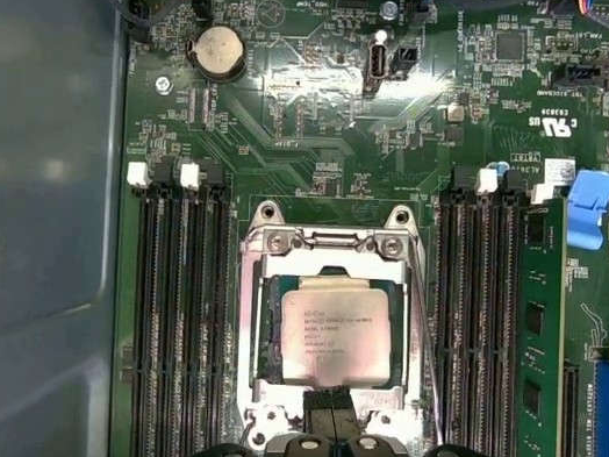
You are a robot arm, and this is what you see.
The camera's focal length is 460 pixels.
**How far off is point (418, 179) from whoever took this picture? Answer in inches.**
approximately 7.6 in

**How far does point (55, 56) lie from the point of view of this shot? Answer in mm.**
approximately 145 mm

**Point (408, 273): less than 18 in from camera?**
yes

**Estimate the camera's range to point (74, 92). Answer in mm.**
approximately 158 mm

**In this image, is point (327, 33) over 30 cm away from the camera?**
no

